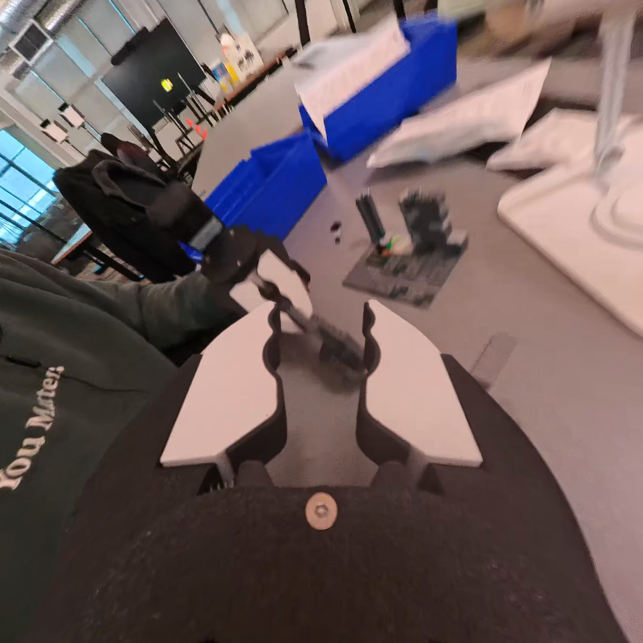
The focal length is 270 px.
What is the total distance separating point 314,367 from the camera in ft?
1.06

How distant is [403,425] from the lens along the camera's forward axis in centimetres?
6.9

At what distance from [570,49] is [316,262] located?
53.4 cm

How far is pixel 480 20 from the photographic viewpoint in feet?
8.35

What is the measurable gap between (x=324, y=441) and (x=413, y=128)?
51.0 cm

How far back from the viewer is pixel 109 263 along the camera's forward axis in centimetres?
263.2

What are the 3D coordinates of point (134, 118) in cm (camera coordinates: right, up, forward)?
(-331.7, 360.3, 479.3)

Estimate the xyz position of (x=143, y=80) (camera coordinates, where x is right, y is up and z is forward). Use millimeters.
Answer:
(-2706, 3669, 4108)

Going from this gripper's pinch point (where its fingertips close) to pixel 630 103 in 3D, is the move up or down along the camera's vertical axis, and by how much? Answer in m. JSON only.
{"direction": "up", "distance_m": 0.238}

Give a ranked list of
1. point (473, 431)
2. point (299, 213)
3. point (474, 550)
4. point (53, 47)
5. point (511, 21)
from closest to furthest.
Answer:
point (474, 550) < point (473, 431) < point (511, 21) < point (299, 213) < point (53, 47)

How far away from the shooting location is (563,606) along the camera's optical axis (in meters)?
0.04

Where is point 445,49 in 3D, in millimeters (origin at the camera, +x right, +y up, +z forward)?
(226, 496, 492)

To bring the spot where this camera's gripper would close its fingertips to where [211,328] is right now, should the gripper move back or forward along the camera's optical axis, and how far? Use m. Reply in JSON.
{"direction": "forward", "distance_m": 0.296}

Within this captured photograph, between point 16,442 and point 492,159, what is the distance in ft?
1.91

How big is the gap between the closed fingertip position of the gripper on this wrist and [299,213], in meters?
0.45

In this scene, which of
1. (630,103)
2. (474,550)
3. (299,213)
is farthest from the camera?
(299,213)

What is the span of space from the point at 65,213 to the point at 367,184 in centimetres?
596.5

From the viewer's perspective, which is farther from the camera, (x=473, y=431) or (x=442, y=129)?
(x=442, y=129)

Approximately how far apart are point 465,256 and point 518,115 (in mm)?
221

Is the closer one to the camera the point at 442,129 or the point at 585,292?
the point at 585,292

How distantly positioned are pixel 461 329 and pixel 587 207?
0.17 meters

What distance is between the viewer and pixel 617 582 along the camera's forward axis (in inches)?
5.61

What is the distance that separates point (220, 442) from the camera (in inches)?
2.56

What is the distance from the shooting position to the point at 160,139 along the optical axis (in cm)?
483.6

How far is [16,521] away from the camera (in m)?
0.20

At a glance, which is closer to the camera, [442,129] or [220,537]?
[220,537]

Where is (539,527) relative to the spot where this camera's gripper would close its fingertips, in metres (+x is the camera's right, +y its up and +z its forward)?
(0.041, -0.047, -0.093)
